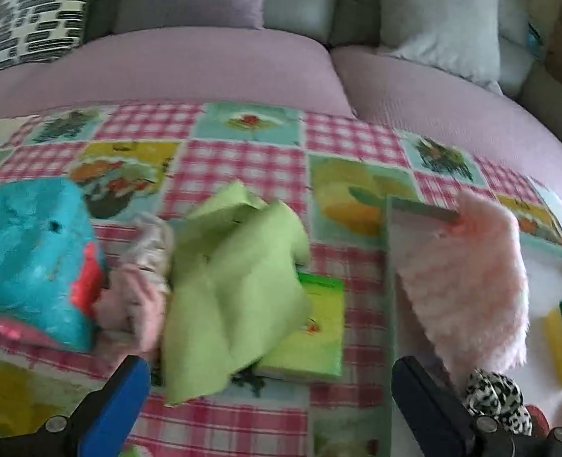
Which of the spot at (291, 94) and the green cloth seen at (240, 280) is at the front, depth-wise?
green cloth seen at (240, 280)
Can you tell how far the spot at (231, 146) is from the camera, in centimetres? Leave out the unit.
30.9
Is the tray seen at (393, 309) less than 20cm out from the lens? True or false?
True
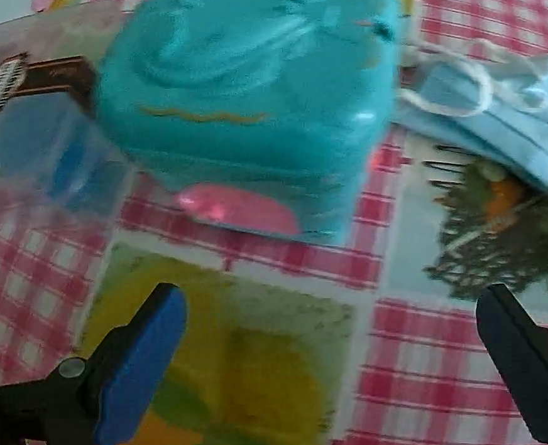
Which of the spot at (78, 199) and the checked tabletop seen at (432, 385) is at the front, depth-wise?
checked tabletop seen at (432, 385)
Can you tell how far the turquoise plastic case seen at (256, 90) is from the camera, in centimetres? Leave out the unit.
8.1
Is the spot at (82, 226) less than 11cm out from the lens? True or false?
False
